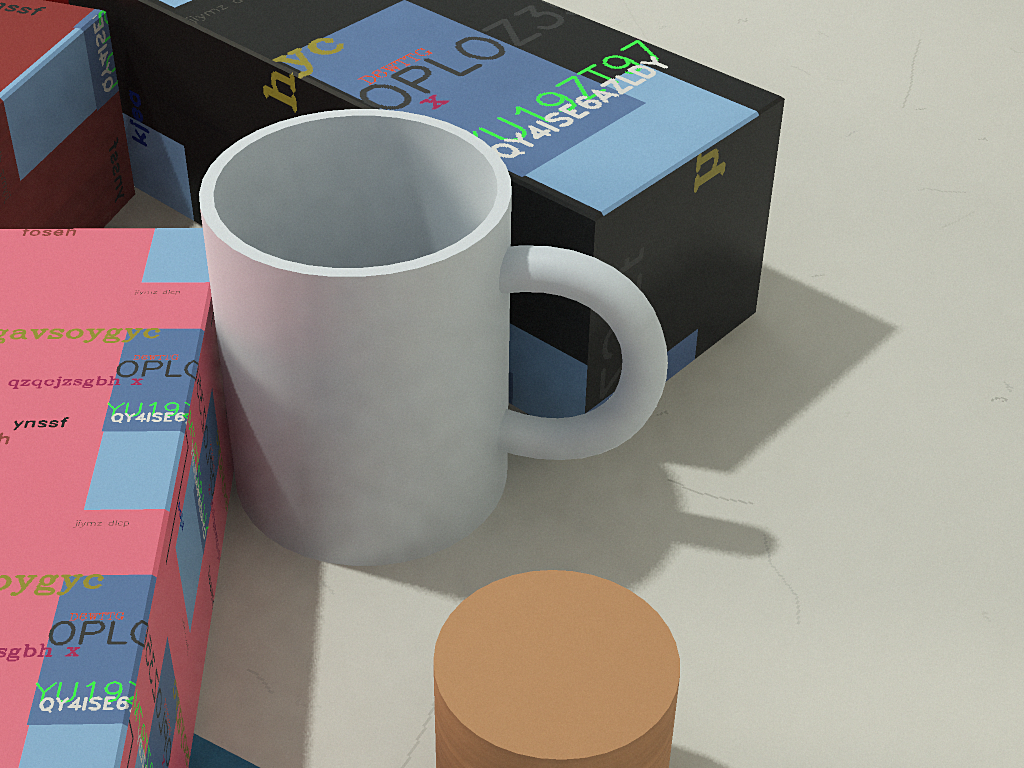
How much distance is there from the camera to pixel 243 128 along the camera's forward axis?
435 mm

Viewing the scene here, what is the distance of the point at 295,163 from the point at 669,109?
94 mm

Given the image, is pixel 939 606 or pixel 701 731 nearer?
pixel 701 731

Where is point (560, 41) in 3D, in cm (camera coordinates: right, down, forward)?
(1.3, -9.0, 42.3)

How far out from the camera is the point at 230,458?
1.264 ft

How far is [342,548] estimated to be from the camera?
1.198 ft

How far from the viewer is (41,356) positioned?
1.112 feet

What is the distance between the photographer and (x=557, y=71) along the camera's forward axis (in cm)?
41.0

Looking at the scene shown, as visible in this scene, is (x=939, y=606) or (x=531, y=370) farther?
(x=531, y=370)

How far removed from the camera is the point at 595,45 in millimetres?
421

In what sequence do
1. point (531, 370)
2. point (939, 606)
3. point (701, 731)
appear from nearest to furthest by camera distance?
point (701, 731) < point (939, 606) < point (531, 370)

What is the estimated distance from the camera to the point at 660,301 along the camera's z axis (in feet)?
1.307

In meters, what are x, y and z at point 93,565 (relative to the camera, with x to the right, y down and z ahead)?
(-0.076, 0.033, 0.292)

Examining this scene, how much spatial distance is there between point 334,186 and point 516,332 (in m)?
0.058

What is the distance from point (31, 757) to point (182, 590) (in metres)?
0.063

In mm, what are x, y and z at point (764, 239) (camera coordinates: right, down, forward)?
(68, -39, 429)

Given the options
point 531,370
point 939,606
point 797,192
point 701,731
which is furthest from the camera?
point 797,192

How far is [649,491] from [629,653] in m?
0.099

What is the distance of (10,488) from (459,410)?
0.096 m

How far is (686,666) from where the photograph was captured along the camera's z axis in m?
0.346

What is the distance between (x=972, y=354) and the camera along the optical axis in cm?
43.2

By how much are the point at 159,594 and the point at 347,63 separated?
0.171m

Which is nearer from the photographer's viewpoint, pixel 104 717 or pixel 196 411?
pixel 104 717
